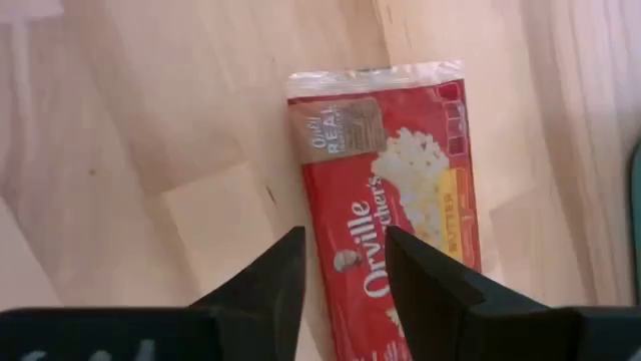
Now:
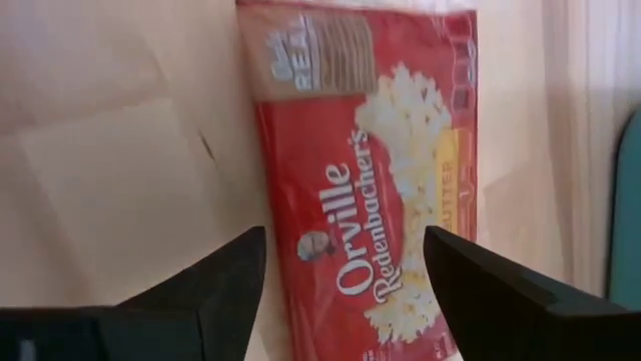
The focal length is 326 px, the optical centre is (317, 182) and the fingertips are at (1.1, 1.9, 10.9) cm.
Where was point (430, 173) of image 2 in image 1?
[434, 204]
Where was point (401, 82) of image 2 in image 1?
[404, 140]
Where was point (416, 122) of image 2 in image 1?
[419, 167]
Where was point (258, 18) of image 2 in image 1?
[302, 111]
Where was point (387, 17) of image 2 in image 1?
[390, 95]
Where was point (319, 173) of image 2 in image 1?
[347, 209]
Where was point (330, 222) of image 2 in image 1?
[356, 243]
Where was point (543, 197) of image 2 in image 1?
[550, 217]
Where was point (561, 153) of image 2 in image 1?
[565, 176]
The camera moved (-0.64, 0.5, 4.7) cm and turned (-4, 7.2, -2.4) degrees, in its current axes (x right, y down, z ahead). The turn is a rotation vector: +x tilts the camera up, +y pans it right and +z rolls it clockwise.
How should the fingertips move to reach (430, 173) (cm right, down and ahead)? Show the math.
Match in image 1: (434, 204)
Lens distortion: small
With the camera's turn undone = (434, 204) rotated by (4, -7.2, 2.4) degrees = (389, 185)
Parallax in x = 389 - 430 = -41 px
Pixels from centre = 389 - 317 = 72 px
Depth = (focal length * move right - pixels from centre * move ahead) / parallax = (326 * (-0.64) - 72 * 4.7) / (-41) = (-208.64 - 338.4) / (-41) = -547.04 / (-41) = 13.3 cm
Right of the camera = (x - centre x) * depth / focal length = (430 - 317) * 13.3 / 326 = 4.6 cm
Down from the camera = (y - centre y) * depth / focal length = (173 - 182) * 13.3 / 326 = -0.4 cm
Offset = (right, down, depth) - fingertips = (4.6, -0.4, 13.3) - (1.1, 1.9, 10.9) = (3.5, -2.3, 2.4) cm
Between the fingers? no
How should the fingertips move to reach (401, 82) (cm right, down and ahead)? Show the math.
Match in image 1: (404, 140)
Lens distortion: small
With the camera's turn undone = (404, 140) rotated by (4, -7.2, 2.4) degrees = (364, 121)
Parallax in y = 121 - 82 = 39 px
Pixels from centre = 121 - 182 = -61 px
Depth = (focal length * move down - pixels from centre * move ahead) / parallax = (326 * 0.5 - (-61) * 4.7) / 39 = (163 - (-286.7)) / 39 = 449.7 / 39 = 11.5 cm
Right of the camera = (x - centre x) * depth / focal length = (401 - 317) * 11.5 / 326 = 3.0 cm
Down from the camera = (y - centre y) * depth / focal length = (82 - 182) * 11.5 / 326 = -3.5 cm
Offset = (right, down, depth) - fingertips = (3.0, -3.5, 11.5) - (1.1, 1.9, 10.9) = (1.9, -5.4, 0.6) cm
Between the fingers? no
